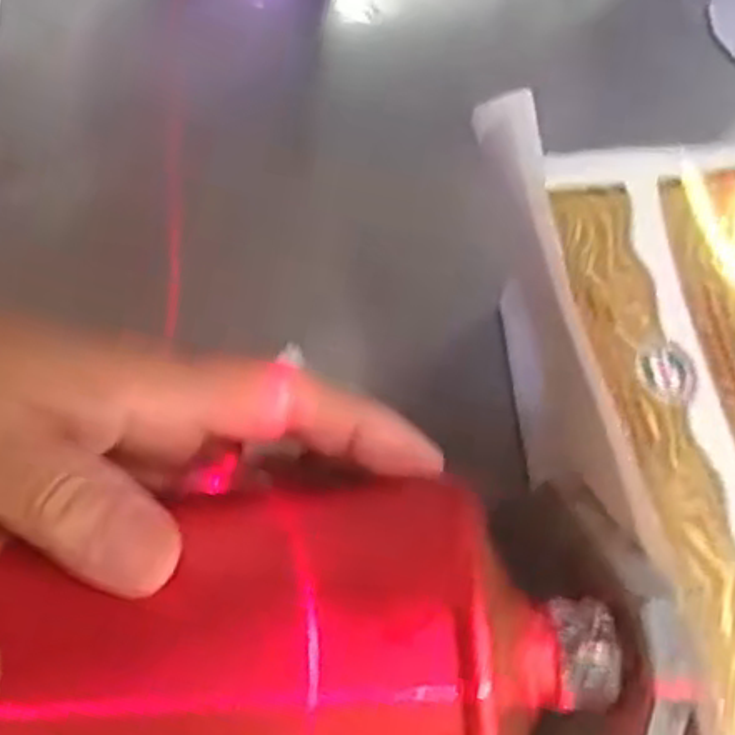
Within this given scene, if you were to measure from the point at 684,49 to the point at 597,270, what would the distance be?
0.698 feet

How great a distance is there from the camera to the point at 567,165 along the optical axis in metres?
0.367

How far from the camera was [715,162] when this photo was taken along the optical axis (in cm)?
37.8

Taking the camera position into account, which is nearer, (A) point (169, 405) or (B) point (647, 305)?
(A) point (169, 405)

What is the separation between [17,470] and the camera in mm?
220

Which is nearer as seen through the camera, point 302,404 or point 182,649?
point 182,649

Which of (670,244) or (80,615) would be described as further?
(670,244)

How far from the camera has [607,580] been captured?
26.0 cm

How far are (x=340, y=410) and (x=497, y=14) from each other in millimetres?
339

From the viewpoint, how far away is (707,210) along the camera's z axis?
14.74 inches

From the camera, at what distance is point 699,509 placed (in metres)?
0.337

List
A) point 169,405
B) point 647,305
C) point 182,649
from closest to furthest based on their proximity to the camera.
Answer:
point 182,649 < point 169,405 < point 647,305

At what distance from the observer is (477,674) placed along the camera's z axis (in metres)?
0.215

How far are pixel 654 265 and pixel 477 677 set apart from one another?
0.656 ft

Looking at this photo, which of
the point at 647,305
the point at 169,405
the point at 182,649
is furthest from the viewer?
the point at 647,305

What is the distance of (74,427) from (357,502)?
2.78 inches

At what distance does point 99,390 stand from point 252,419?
0.039 meters

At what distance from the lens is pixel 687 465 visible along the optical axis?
0.343 meters

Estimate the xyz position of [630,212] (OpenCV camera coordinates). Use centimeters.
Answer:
(9.3, -5.6, 37.0)

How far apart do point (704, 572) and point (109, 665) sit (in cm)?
19.6

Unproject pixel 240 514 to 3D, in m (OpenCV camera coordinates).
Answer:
(-0.031, 0.035, 0.244)

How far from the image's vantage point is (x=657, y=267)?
1.209 ft

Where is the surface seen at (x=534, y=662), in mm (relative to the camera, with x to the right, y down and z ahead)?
(39, 70, 250)
